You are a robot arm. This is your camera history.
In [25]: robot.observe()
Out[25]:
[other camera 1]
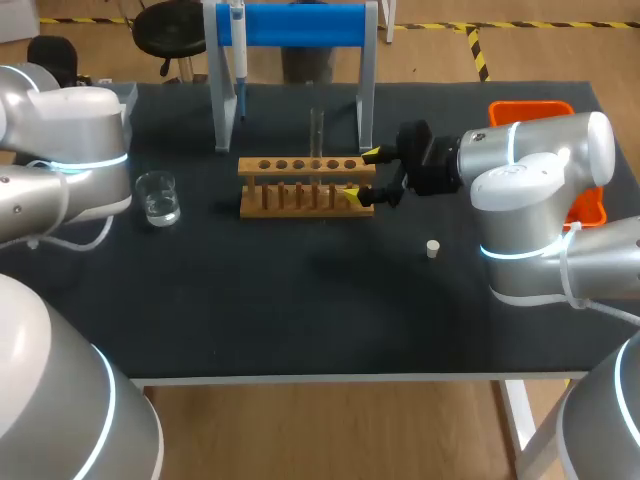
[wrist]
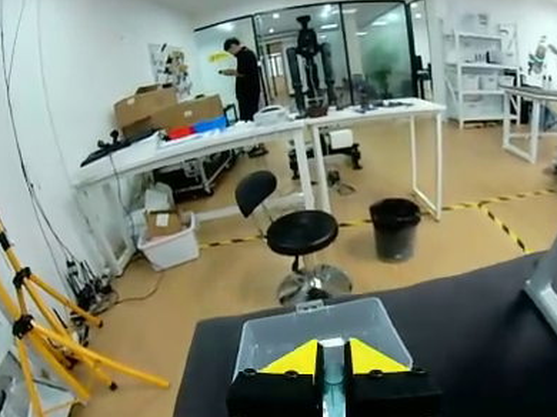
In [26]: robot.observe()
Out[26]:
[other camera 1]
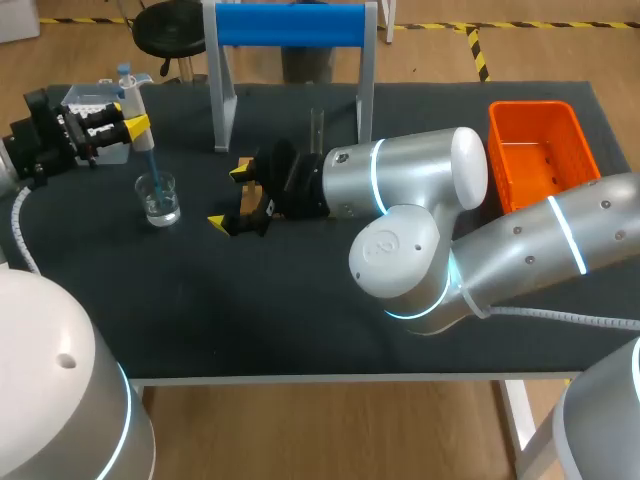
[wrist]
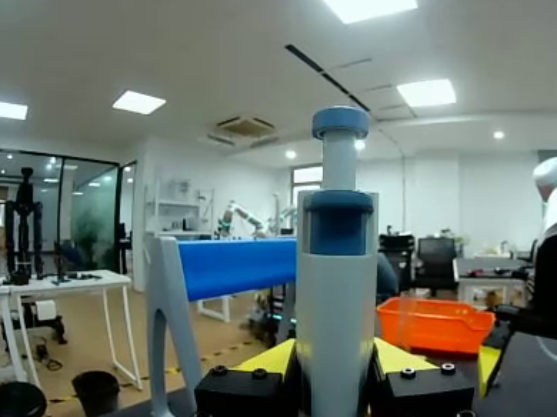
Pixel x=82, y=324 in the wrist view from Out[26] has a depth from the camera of 2.6 m.
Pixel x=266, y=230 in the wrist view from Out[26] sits 3.1 m from the camera.
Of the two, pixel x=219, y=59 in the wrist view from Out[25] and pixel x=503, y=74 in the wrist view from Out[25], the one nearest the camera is pixel x=503, y=74 in the wrist view from Out[25].
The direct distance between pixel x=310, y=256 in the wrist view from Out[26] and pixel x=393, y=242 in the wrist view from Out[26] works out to 2.6 m.
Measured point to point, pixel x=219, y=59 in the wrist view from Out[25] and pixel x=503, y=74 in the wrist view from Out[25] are 4.9 m apart.
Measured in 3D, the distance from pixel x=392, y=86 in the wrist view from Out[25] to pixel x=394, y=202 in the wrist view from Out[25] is 4.6 m.
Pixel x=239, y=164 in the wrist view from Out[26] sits 6.1 m from the camera.
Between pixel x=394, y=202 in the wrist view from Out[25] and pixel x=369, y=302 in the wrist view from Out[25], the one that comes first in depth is pixel x=369, y=302 in the wrist view from Out[25].
